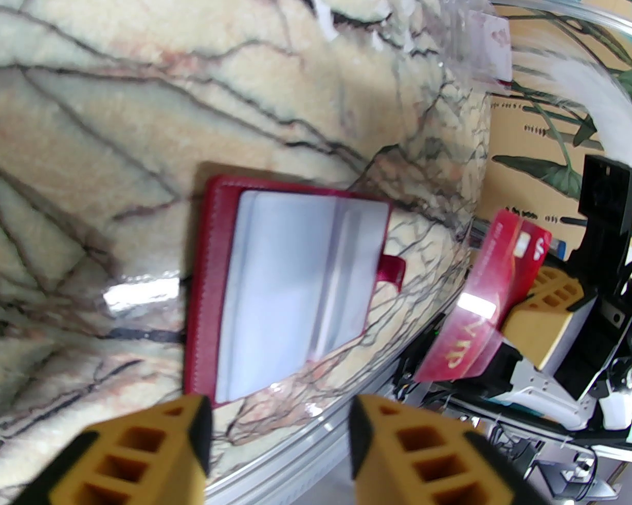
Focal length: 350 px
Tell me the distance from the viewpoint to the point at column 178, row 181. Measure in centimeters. The camera is 10.4 cm from the point at column 178, row 181.
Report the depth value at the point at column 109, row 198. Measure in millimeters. I'd estimate 86 mm.
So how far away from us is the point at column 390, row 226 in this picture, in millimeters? Roughly 257 mm.
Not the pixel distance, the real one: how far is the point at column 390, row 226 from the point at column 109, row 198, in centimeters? Somewhere around 20.7 cm.
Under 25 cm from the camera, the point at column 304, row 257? yes
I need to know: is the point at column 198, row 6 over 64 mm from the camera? yes
